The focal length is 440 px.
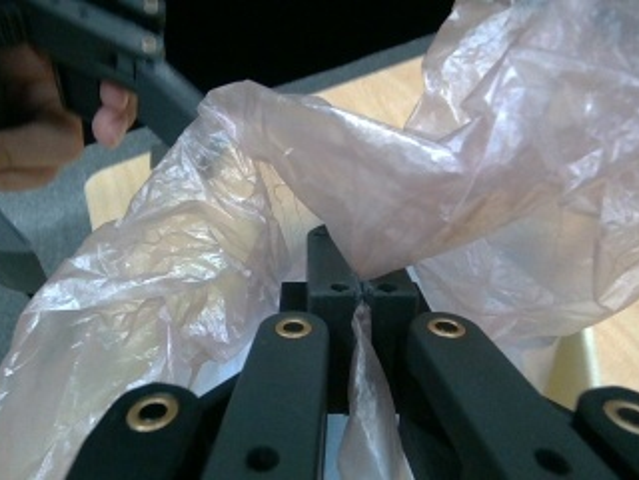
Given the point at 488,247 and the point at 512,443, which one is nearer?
the point at 512,443

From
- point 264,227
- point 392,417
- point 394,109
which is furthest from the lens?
point 394,109

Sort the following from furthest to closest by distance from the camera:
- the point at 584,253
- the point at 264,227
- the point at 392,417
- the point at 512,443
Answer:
1. the point at 264,227
2. the point at 584,253
3. the point at 392,417
4. the point at 512,443

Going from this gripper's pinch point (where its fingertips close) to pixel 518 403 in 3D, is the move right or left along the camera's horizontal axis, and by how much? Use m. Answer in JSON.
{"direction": "right", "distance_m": 0.022}

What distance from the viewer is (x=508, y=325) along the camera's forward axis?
12.0cm

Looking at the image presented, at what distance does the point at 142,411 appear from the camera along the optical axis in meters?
0.056

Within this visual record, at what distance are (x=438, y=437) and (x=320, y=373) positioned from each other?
0.022 m

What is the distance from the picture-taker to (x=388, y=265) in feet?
0.305

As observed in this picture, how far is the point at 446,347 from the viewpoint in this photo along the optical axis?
69 mm

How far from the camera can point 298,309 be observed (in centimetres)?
9.0

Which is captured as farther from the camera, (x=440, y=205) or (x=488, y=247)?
(x=488, y=247)

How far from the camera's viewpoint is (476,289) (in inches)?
4.64

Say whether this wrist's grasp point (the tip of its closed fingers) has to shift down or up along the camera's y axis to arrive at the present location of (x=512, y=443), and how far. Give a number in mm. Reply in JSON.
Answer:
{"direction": "down", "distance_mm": 17}

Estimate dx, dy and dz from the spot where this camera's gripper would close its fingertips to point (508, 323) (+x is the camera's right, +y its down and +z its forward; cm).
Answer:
(4.7, 1.6, 0.7)

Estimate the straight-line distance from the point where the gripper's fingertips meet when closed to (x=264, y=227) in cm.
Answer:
3.5

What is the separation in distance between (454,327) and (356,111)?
1.481 ft

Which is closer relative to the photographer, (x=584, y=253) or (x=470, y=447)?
(x=470, y=447)

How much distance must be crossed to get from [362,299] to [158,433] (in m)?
0.044

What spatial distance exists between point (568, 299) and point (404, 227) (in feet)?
0.179

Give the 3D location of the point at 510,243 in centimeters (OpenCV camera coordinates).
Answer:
(5.0, 0.1, 11.6)

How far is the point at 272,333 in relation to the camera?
0.072m

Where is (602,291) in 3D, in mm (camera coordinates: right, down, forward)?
(70, 13, 111)

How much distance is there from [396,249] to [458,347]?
2.9cm

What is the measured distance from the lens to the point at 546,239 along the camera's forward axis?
109 mm

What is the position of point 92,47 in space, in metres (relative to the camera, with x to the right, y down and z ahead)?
(-0.077, -0.065, 0.143)

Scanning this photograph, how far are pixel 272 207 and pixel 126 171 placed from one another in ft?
1.240

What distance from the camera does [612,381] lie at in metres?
0.282
